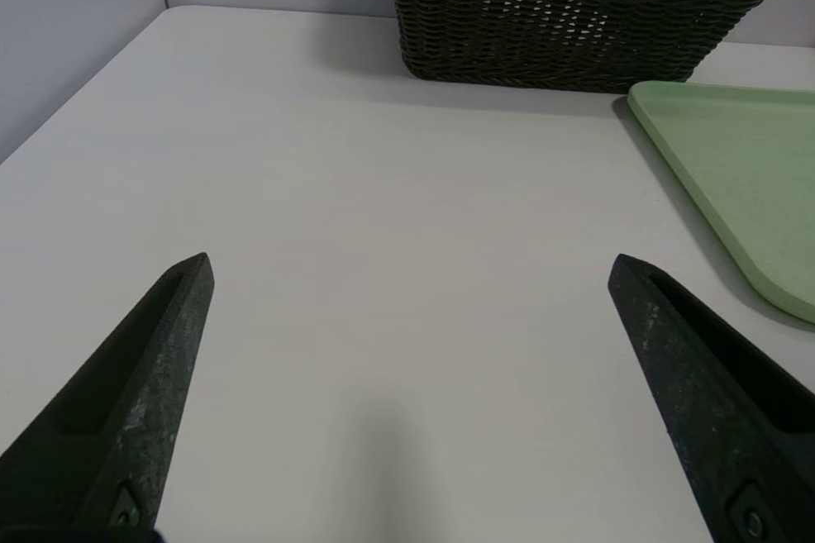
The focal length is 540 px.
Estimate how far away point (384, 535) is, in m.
0.17
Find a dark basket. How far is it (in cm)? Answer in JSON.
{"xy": [557, 39], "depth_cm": 40.9}
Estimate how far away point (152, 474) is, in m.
0.08
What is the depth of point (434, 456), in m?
0.20
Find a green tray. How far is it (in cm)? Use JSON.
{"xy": [782, 156], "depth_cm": 37.3}
